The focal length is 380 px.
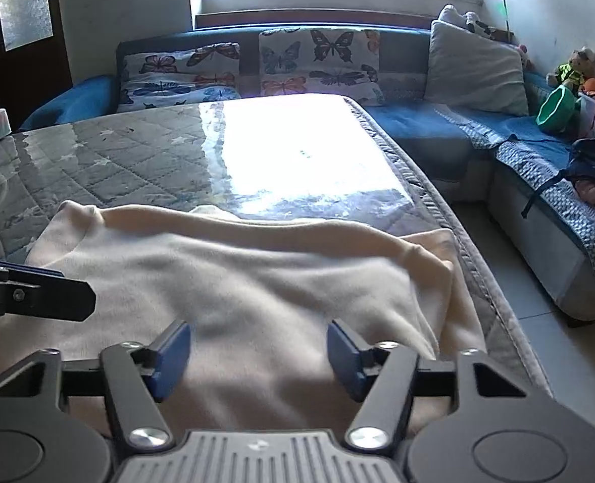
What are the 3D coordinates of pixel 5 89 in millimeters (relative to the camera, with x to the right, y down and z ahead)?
(-2023, -1081, 1853)

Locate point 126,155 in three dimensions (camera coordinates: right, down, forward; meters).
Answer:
(-0.207, -0.106, 0.411)

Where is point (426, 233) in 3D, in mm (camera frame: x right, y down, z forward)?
(85, -5, 234)

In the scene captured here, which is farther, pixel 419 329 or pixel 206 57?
pixel 206 57

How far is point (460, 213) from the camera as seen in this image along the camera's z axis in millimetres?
1541

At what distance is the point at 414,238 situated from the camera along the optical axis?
23.5 centimetres

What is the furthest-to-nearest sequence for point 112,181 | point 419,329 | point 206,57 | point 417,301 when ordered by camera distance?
1. point 206,57
2. point 112,181
3. point 417,301
4. point 419,329

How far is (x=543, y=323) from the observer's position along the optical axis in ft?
3.385

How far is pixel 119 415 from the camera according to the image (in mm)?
58

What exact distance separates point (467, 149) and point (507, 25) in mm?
1475

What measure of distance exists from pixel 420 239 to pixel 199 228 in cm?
14.1

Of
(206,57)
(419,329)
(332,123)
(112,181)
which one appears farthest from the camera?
(206,57)

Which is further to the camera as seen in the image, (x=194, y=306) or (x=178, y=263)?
(x=178, y=263)

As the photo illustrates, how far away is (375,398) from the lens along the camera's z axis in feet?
0.227

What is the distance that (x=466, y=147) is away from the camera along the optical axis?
4.591 feet

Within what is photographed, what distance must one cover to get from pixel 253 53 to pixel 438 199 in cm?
169.6

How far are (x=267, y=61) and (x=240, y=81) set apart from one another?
0.565ft

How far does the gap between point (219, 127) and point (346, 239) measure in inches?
12.61

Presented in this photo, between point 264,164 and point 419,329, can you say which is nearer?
point 419,329

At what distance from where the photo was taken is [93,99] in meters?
1.411

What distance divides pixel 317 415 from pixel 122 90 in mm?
1907

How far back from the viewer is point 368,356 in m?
0.094

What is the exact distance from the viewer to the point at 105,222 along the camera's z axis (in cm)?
23.0
